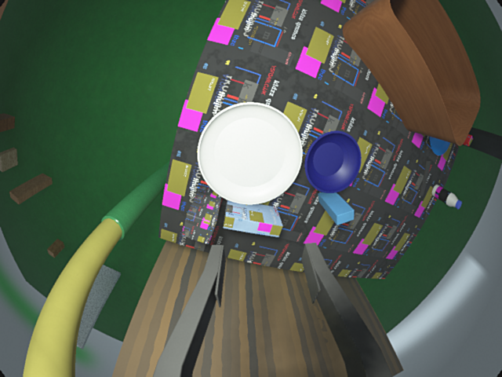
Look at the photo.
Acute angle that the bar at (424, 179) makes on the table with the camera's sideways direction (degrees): 86
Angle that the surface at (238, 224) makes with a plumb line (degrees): 90
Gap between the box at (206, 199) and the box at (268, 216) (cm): 1.8
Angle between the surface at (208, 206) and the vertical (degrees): 0
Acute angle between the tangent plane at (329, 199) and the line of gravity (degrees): 0
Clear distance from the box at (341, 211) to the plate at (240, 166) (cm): 9.0
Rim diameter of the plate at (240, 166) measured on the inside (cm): 21.9
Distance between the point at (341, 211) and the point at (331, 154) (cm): 14.3
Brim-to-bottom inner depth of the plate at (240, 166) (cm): 2.7
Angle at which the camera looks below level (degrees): 67
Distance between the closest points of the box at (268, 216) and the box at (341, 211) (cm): 11.4
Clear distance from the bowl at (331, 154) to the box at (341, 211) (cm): 0.9
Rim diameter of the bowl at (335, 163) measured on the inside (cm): 13.9
